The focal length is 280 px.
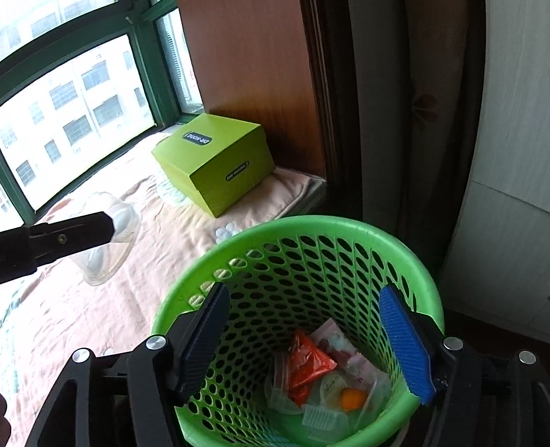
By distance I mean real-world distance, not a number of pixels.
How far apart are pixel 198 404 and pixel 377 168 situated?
537 mm

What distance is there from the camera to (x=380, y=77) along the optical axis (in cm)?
45.2

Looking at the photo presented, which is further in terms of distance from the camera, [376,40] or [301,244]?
[376,40]

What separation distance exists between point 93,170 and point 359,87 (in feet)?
2.834

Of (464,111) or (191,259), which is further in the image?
(464,111)

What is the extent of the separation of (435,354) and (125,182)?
2.429ft

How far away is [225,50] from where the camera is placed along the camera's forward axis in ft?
1.321

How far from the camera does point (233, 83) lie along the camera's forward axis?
44.2 cm

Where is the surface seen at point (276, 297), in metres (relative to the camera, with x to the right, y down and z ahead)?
(0.001, 0.104, 0.385)

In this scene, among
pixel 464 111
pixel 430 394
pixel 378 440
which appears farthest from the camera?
pixel 464 111

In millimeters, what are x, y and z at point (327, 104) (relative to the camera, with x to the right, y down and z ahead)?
(72, -169, 360)

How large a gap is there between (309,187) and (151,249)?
27.4cm

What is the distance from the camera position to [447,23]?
0.360 metres

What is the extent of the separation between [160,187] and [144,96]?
0.541m

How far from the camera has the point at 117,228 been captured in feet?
0.510

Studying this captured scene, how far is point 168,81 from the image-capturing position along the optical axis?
85.6 cm

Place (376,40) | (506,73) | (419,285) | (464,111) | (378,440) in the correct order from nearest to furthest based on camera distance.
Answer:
(378,440) → (419,285) → (506,73) → (376,40) → (464,111)

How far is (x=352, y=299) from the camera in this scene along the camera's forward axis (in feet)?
1.158

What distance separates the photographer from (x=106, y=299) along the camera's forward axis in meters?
0.352

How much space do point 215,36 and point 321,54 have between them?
21.0 centimetres

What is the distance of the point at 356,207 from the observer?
1.739ft

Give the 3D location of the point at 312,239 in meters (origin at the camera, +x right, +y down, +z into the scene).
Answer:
(0.045, 0.019, 0.333)
